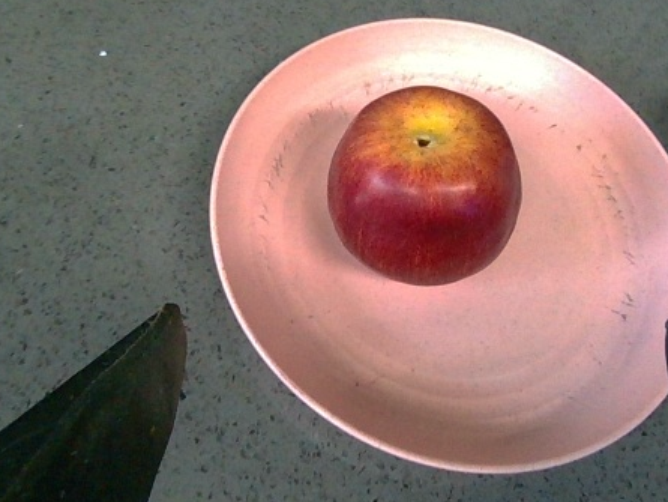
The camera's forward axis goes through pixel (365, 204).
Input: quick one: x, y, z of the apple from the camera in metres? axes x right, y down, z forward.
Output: (0.020, 0.001, 0.214)
